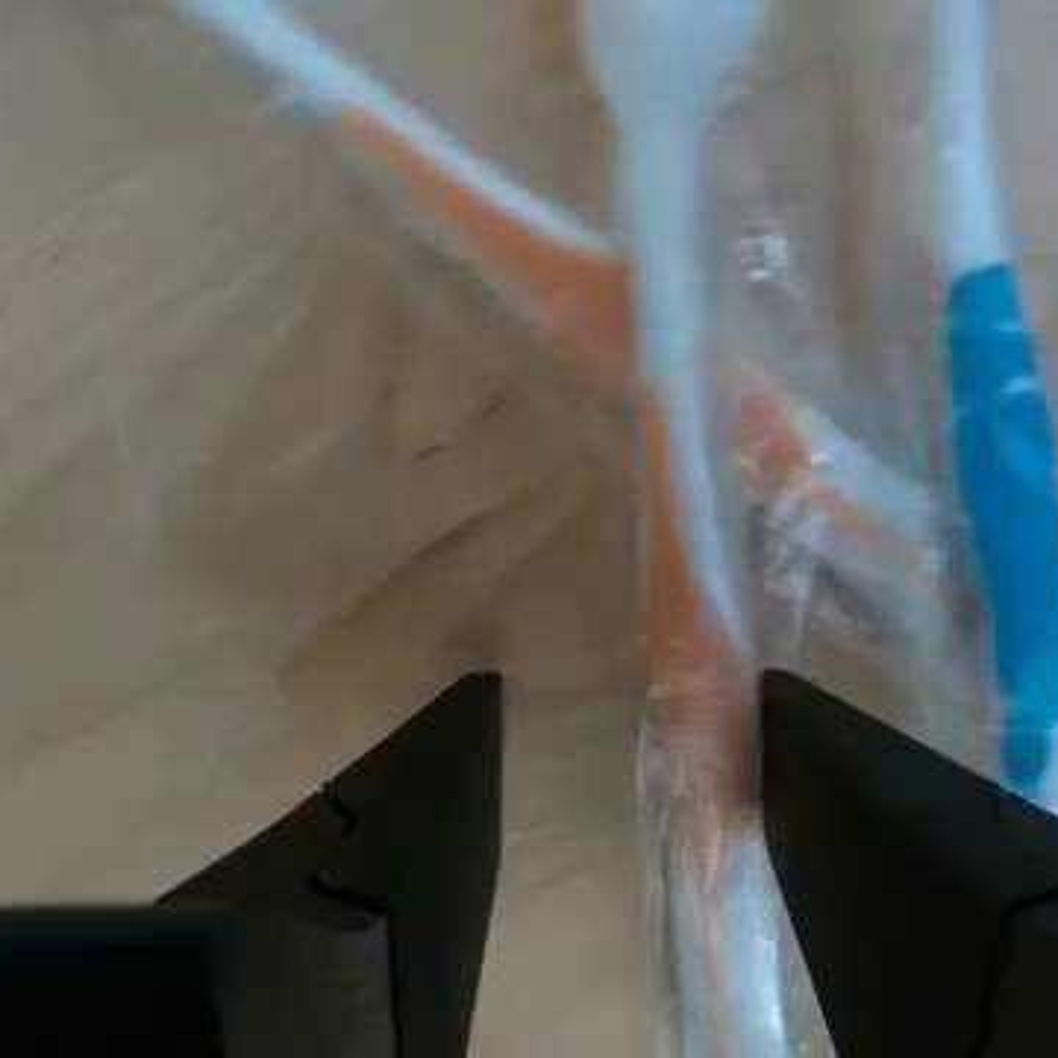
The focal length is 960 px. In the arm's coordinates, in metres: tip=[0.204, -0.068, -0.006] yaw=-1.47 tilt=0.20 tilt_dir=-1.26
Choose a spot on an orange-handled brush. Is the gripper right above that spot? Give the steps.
Orange-handled brush: at (692, 630)
Where the gripper would land: (601, 665)
Gap right in the image ≈ 0.011 m
Gap up in the image ≈ 0.006 m
Image right, in the arm's axes = (cos(yaw), sin(yaw)) = (cos(-1.47), sin(-1.47)) = (0.101, -0.995)
Image up, in the arm's axes = (-sin(yaw), cos(yaw)) = (0.995, 0.101)
Move = gap right × image right + gap up × image up = 0.011 × (0.101, -0.995) + 0.006 × (0.995, 0.101) = (0.007, -0.010) m
Target = tip + move = (0.204, -0.068) + (0.007, -0.010) = (0.211, -0.078) m
Distance to move = √(0.007² + (-0.010)²) = 0.012 m
Lined up (within 0.02 m)? 0.012 < 0.02, so yes
